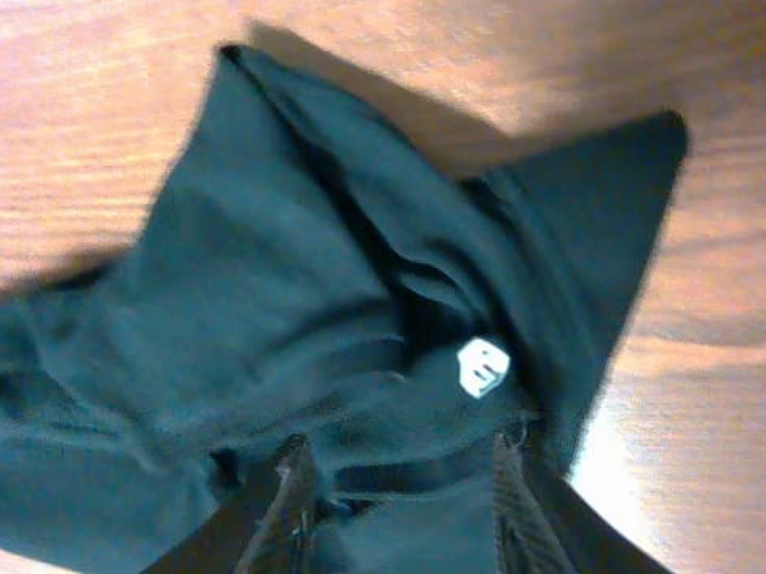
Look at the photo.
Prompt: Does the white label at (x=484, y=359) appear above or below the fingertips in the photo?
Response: above

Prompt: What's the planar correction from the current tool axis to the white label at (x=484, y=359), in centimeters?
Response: 3.1 cm right, 3.4 cm down

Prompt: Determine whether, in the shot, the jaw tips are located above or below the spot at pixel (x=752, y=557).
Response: above

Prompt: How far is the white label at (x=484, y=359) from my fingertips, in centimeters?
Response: 10.3 cm

